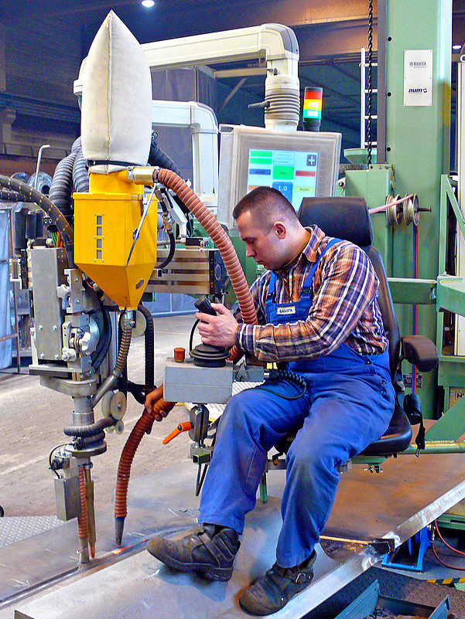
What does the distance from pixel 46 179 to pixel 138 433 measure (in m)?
6.48

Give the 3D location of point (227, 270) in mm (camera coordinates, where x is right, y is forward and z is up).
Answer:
(-14, 2128, 114)

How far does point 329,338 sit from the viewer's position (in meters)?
2.33

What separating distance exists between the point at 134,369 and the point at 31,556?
5322 mm

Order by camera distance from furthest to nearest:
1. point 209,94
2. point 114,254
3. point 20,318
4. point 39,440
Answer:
point 209,94 → point 20,318 → point 39,440 → point 114,254

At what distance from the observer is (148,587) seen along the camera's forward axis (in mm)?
2001

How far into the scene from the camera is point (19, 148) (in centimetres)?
1358

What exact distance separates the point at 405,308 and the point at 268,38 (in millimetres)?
1704

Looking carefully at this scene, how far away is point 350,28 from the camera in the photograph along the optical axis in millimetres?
13014

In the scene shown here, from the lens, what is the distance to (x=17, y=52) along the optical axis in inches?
522

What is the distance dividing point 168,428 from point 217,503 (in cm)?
407

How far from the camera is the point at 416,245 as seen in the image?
156 inches

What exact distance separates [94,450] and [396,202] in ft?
7.45

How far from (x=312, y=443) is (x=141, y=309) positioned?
68cm

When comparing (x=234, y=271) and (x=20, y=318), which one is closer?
(x=234, y=271)

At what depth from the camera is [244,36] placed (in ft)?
13.8

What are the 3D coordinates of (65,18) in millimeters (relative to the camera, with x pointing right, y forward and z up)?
(-3207, 13983, 5572)

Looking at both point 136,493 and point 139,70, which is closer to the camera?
point 139,70

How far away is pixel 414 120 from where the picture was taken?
396 centimetres

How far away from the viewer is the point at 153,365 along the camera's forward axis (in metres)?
2.41

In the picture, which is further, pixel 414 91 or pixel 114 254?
pixel 414 91

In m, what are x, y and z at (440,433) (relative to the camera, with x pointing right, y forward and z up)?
(0.89, 3.06, -0.53)

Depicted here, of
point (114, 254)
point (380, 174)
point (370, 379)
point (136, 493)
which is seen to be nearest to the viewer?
point (114, 254)
